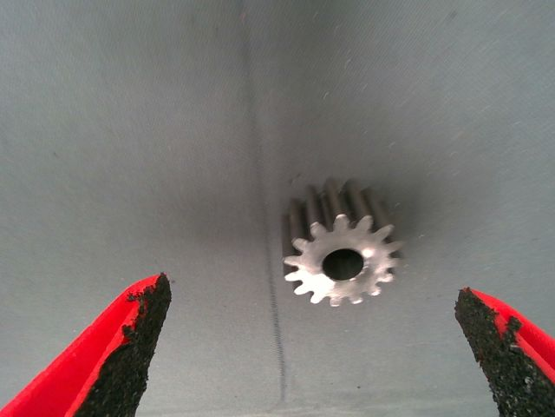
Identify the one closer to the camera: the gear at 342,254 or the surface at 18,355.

the gear at 342,254

